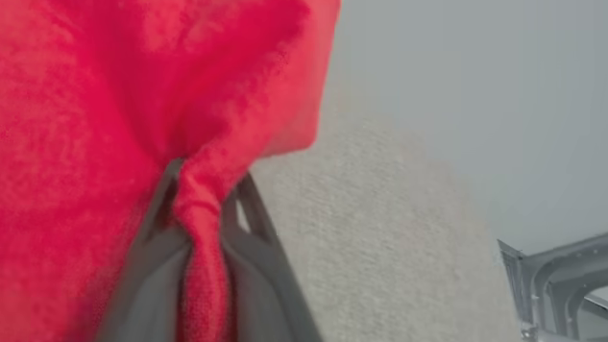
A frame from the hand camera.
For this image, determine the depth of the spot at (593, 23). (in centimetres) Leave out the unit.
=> 51
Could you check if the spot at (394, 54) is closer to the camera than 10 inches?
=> No
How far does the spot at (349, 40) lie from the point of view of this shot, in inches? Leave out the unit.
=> 21
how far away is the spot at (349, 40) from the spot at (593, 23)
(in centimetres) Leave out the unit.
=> 23
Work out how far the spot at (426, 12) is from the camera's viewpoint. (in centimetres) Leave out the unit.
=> 50
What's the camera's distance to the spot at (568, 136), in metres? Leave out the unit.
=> 0.65
